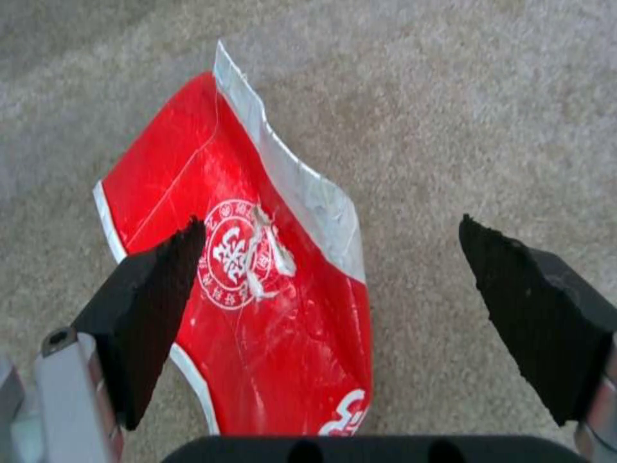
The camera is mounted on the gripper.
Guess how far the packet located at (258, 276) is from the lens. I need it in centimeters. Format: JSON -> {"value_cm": 13.4}
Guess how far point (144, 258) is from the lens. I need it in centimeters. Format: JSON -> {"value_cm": 9.4}
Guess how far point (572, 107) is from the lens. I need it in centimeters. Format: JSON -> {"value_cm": 18.4}
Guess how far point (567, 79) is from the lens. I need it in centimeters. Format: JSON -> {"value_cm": 19.0}
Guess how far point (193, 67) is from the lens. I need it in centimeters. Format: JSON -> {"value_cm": 22.9}
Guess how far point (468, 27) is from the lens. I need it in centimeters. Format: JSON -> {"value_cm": 21.2}
